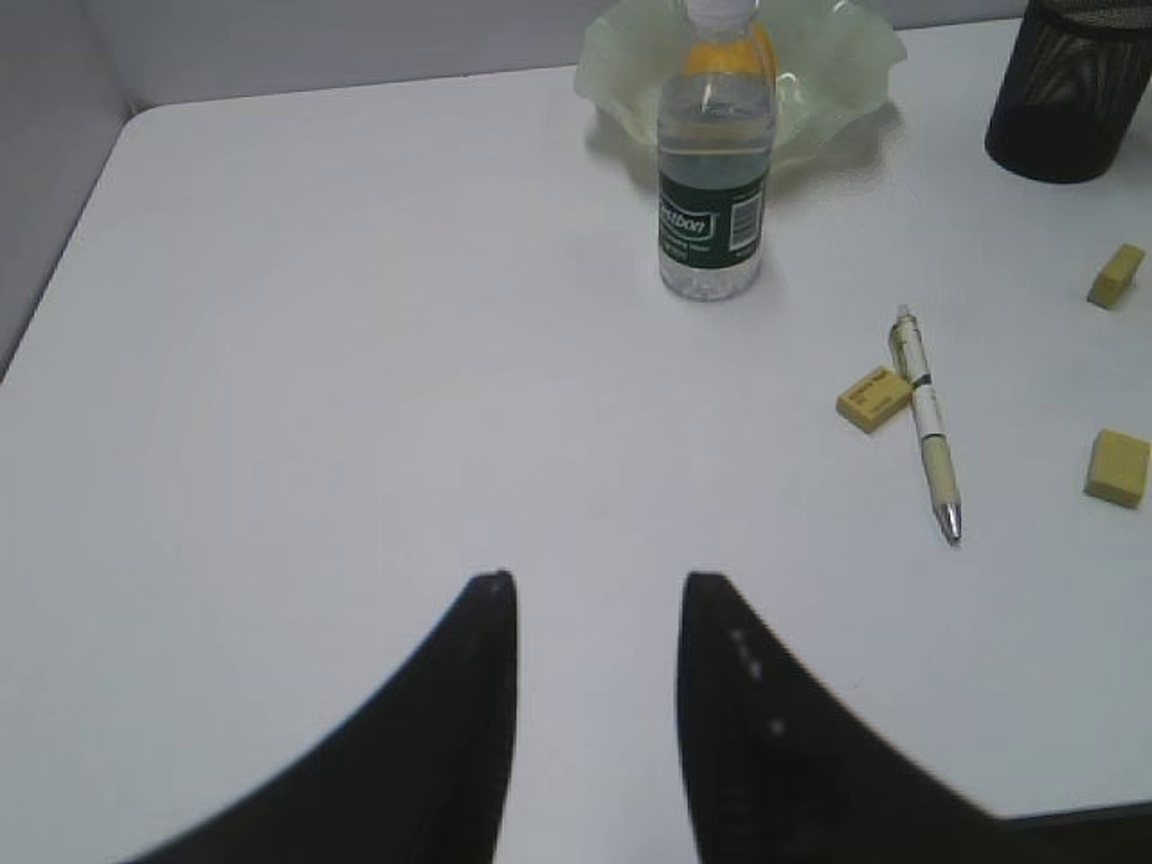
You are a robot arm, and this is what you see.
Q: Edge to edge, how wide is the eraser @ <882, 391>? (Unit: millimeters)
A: 24 millimeters wide.
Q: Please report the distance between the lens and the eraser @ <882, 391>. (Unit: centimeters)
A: It's about 43.8 centimeters away.
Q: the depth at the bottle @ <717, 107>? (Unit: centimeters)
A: That's 42.7 centimeters.
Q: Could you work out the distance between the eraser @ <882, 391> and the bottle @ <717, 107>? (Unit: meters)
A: roughly 0.160 meters
